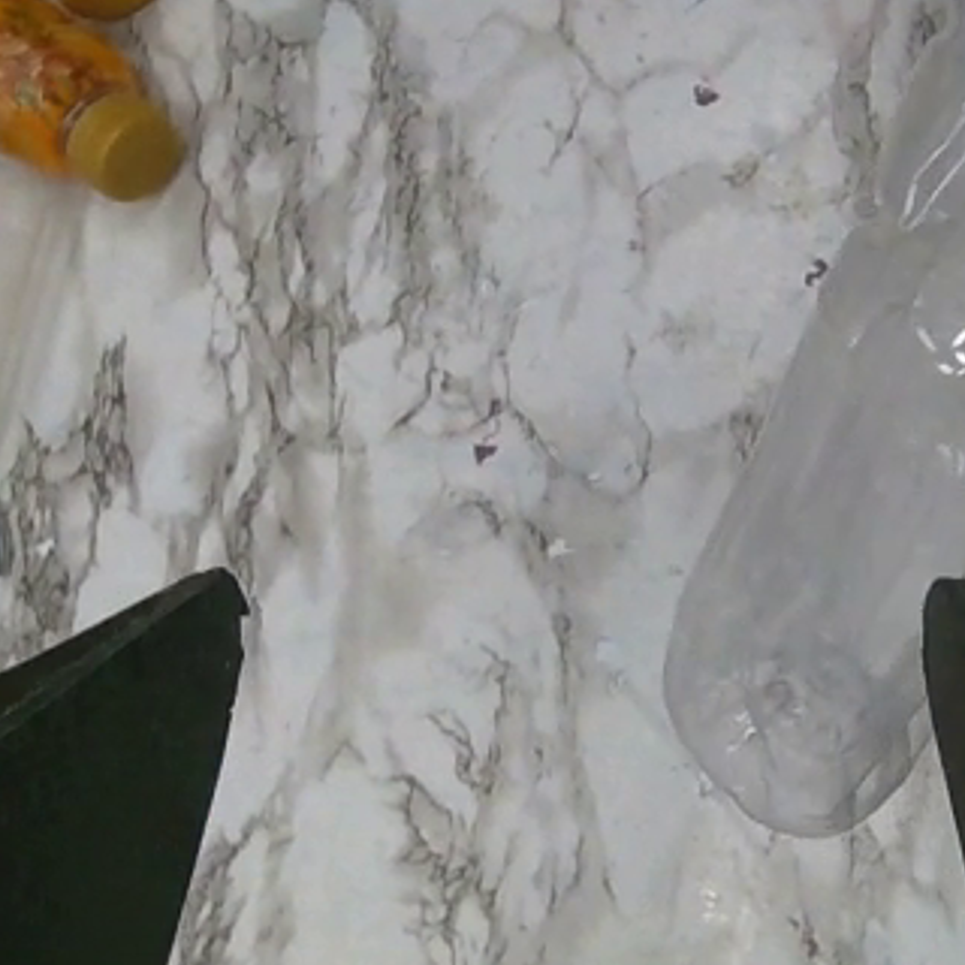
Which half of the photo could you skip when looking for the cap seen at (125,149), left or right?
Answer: Right.
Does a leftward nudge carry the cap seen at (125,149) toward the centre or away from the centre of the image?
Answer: Away from the centre.
